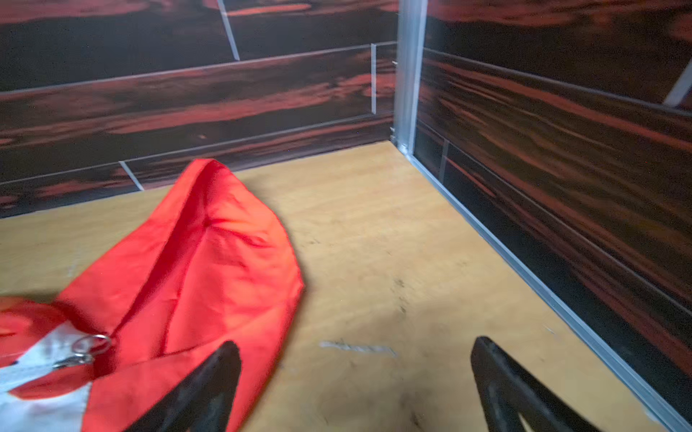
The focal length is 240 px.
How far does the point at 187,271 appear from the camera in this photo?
0.761 ft

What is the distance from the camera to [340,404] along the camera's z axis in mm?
172

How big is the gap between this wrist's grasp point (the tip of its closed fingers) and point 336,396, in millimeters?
112

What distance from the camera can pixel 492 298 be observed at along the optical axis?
8.80 inches

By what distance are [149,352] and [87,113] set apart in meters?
0.373

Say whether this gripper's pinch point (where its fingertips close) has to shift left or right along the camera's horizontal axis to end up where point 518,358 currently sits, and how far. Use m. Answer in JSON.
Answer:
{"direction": "right", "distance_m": 0.129}

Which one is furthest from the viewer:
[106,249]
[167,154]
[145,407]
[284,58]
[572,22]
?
[167,154]

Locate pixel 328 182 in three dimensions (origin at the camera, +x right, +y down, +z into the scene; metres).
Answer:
(-0.039, -0.047, 0.387)

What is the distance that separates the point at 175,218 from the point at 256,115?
24.1 centimetres

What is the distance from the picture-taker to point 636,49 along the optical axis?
6.63 inches

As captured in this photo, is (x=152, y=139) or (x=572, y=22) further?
(x=152, y=139)

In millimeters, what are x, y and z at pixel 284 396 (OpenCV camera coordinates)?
(-51, 127, 178)

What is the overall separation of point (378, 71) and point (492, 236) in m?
0.331

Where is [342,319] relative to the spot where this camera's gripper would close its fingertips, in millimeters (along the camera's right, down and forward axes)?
(-8, 40, 125)

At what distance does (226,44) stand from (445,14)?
319 millimetres

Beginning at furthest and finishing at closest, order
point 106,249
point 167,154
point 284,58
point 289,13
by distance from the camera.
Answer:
point 167,154, point 284,58, point 289,13, point 106,249

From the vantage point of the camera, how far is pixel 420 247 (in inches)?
10.84

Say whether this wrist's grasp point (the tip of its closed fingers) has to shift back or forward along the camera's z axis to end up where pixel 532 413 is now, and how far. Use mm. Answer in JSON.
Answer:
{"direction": "back", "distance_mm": 38}

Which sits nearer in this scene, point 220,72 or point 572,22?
point 572,22

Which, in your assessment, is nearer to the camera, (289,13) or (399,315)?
(399,315)

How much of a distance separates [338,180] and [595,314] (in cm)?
33.1

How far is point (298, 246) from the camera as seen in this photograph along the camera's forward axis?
0.292m

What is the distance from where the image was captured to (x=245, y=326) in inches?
7.54

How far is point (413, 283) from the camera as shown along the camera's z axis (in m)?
0.242

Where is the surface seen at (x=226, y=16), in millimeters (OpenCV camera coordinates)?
(-177, -260, 338)

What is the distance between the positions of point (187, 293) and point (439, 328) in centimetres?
22.3

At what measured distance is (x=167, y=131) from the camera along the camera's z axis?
1.300 feet
